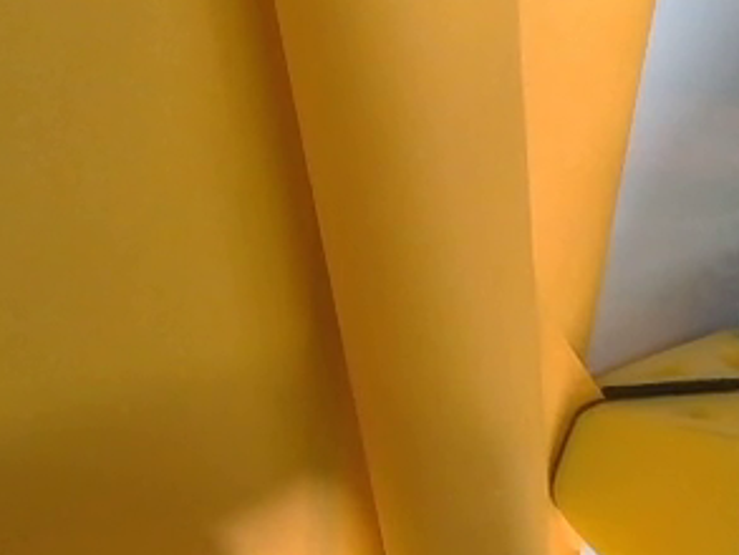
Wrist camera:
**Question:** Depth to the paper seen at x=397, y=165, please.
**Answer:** Estimated at 8.2 centimeters.

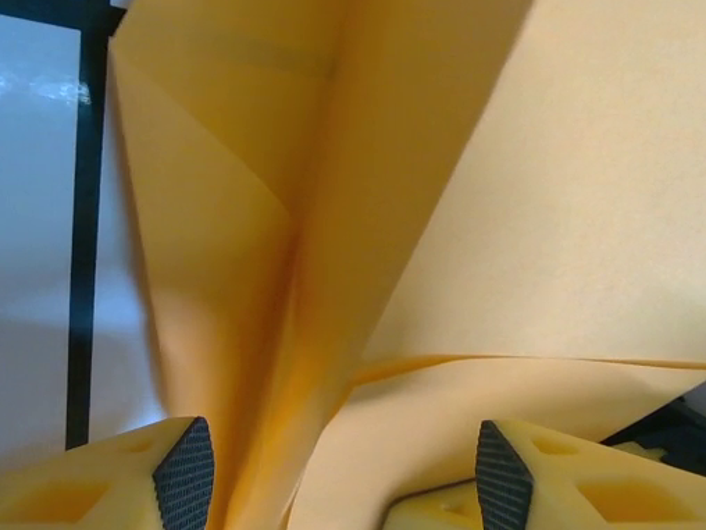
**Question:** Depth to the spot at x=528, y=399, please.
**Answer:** Estimated at 12.1 centimeters.

